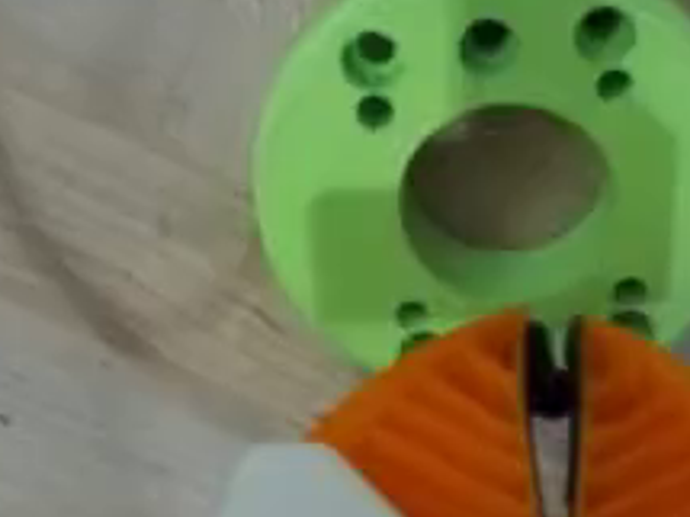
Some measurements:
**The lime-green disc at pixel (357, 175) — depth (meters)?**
I'd say 0.202 meters.

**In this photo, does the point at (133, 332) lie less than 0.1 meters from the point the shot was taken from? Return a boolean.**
false

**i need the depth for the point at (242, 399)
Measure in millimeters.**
Approximately 253 millimeters.

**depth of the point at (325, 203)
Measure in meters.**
The depth is 0.206 meters.

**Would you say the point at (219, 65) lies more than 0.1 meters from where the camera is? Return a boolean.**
true

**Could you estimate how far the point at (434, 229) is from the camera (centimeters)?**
Roughly 22.2 centimeters from the viewpoint.

